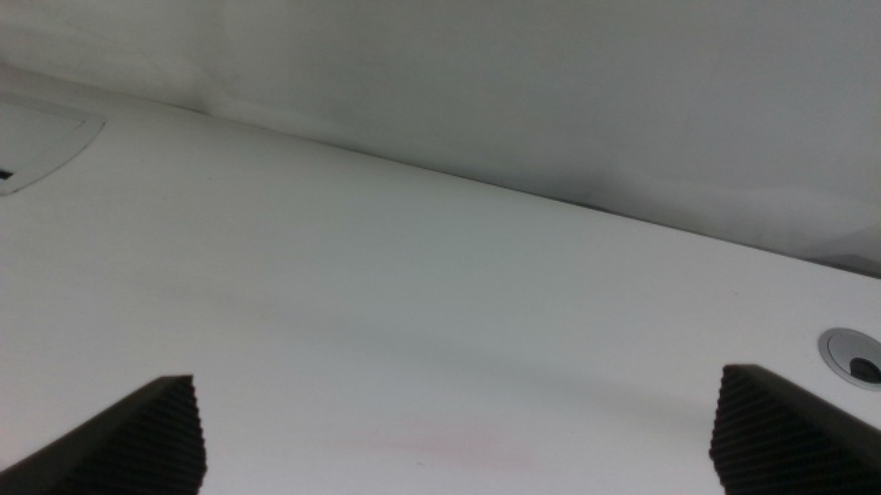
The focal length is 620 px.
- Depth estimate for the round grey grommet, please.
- 17.6 inches
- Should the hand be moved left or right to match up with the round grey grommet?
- right
